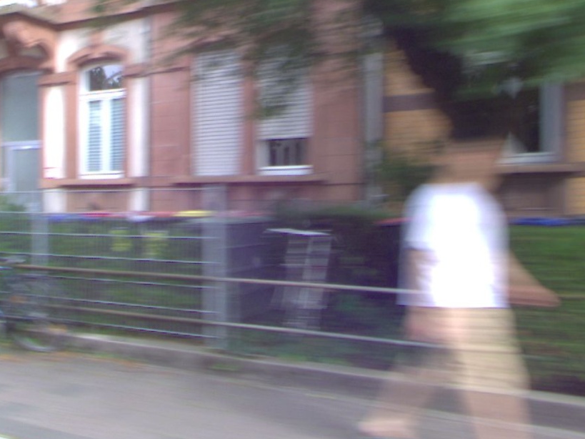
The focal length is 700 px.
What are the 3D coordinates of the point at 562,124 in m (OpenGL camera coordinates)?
(3.39, 1.17, -9.19)

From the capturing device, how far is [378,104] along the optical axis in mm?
9944

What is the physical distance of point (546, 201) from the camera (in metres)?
9.28

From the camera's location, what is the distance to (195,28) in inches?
244

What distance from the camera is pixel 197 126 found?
37.3 feet

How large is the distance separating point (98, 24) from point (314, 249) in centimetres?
288

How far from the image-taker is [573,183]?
29.9ft

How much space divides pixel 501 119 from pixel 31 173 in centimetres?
992

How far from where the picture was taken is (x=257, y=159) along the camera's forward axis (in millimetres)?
10855

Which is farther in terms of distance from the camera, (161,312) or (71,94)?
(71,94)

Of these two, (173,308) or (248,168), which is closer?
(173,308)

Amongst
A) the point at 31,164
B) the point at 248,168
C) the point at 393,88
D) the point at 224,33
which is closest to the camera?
the point at 224,33

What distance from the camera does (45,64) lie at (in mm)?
12617

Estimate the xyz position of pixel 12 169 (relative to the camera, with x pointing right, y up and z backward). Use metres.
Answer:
(-5.53, 0.95, -13.36)

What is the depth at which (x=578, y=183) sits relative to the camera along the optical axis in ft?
29.9

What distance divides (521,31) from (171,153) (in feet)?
30.1

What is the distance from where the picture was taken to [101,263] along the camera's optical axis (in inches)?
269

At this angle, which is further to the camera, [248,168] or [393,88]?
[248,168]

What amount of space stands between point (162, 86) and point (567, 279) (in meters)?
8.24

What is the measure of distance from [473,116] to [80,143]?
8392 mm

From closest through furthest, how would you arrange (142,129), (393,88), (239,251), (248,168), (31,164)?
(239,251) → (393,88) → (248,168) → (142,129) → (31,164)

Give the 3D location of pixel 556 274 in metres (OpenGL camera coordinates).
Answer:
(1.64, -0.33, -4.56)

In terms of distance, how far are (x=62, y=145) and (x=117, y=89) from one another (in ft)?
8.04
